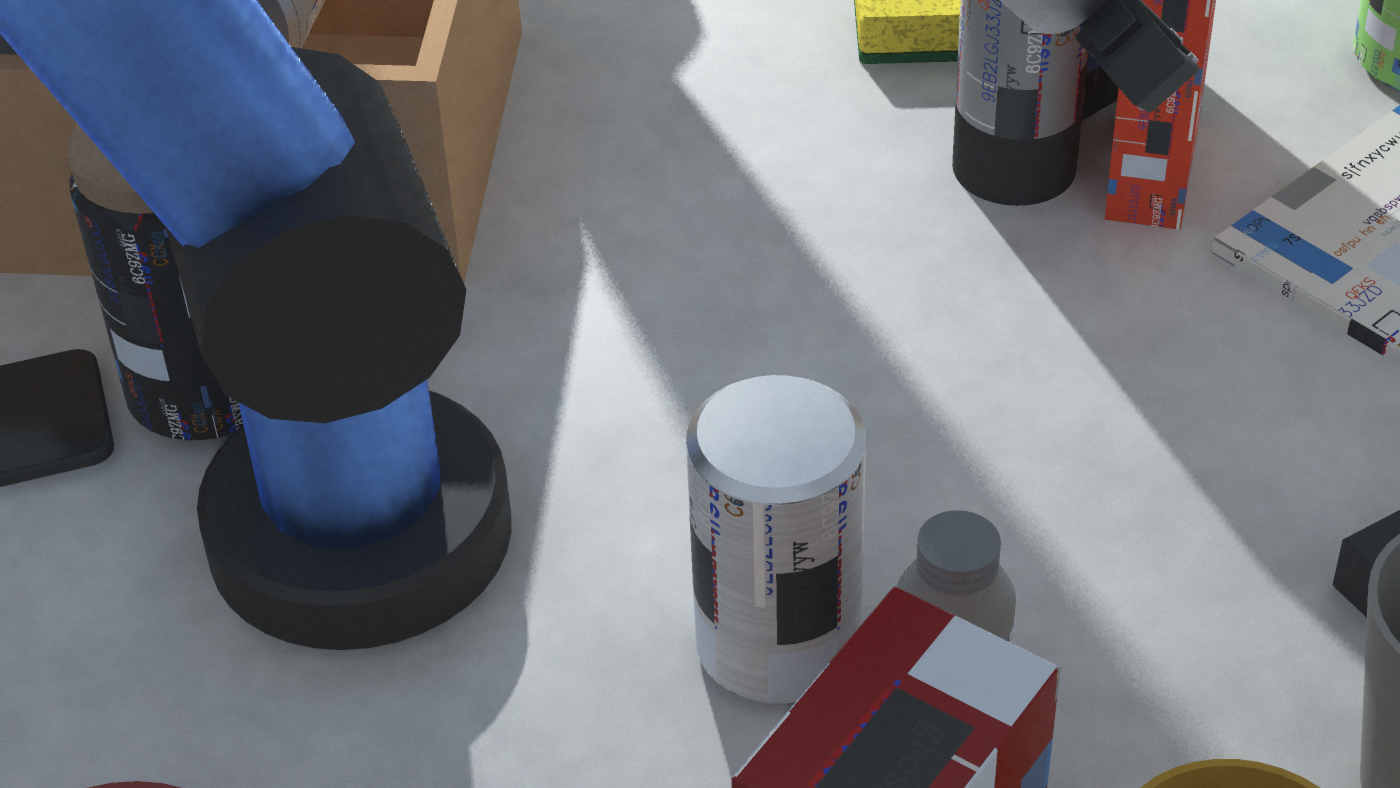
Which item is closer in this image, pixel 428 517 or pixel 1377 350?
pixel 428 517

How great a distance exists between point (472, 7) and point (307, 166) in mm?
300

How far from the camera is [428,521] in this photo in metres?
1.00

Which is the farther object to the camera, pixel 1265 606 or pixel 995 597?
pixel 1265 606

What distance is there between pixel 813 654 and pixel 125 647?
280 millimetres

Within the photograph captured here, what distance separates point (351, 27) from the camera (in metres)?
1.29

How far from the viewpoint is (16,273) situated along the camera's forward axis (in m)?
1.17

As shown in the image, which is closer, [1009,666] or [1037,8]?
[1009,666]

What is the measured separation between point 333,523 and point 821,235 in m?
0.30

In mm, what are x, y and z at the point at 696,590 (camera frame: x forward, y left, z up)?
(960, 1, -76)

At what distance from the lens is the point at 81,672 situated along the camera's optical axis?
999mm

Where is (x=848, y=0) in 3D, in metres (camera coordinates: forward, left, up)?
(1.311, -0.078, 0.207)

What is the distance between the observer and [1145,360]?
1109 millimetres

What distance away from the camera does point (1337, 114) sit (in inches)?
48.42

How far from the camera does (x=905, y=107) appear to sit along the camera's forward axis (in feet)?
4.08

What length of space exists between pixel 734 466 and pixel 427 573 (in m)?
0.15

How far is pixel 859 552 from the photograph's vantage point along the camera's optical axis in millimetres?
942
